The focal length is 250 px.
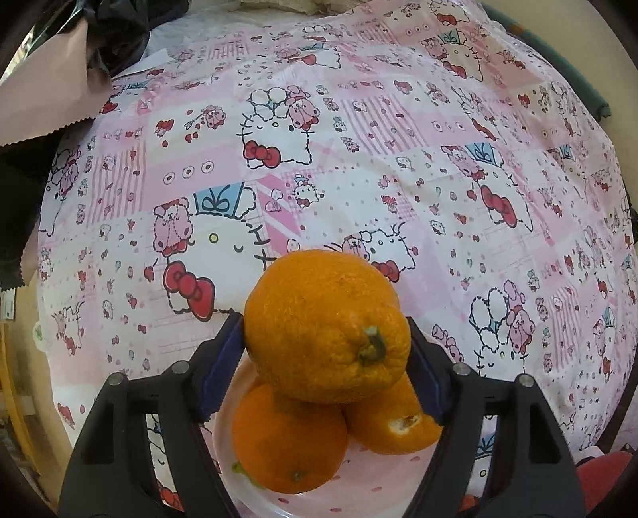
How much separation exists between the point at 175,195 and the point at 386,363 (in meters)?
0.237

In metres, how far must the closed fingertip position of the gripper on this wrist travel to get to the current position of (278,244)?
0.093

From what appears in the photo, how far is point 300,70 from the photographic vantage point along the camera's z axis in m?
0.287

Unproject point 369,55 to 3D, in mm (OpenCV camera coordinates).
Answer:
(88, -357, 325)

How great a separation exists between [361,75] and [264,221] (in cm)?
27.4

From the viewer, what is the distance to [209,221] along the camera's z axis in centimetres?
20.6

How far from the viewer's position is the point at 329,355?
3.08 inches

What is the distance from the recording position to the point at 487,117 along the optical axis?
11.91 inches

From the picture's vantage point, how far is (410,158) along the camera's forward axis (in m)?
0.248

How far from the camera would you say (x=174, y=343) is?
0.537 ft

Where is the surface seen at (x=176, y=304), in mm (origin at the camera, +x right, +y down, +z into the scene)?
(-119, 40, 175)

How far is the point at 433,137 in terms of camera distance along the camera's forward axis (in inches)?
10.19

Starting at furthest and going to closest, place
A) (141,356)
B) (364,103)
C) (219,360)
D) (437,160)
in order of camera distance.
(364,103), (437,160), (141,356), (219,360)

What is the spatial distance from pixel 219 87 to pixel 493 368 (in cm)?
47.7

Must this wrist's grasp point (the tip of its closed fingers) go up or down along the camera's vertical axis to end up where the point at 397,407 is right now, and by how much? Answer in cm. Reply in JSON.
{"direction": "down", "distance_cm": 4.9}

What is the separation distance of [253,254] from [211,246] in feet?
0.129

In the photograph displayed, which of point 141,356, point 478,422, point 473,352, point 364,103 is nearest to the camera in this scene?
point 478,422

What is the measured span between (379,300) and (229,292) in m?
0.135

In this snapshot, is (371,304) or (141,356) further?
(141,356)

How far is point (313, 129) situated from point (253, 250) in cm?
15.7

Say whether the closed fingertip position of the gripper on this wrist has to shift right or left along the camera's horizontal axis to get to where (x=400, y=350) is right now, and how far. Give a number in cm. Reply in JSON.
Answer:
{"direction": "right", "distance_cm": 2.9}

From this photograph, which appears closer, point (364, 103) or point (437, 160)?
point (437, 160)

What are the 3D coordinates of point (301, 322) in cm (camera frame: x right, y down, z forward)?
(-0.7, 2.4, 8.4)

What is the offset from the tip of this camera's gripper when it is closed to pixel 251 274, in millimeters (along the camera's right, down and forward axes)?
(-55, -19, 62)

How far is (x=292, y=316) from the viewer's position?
86 millimetres

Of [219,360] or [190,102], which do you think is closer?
[219,360]

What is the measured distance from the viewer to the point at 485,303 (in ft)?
0.665
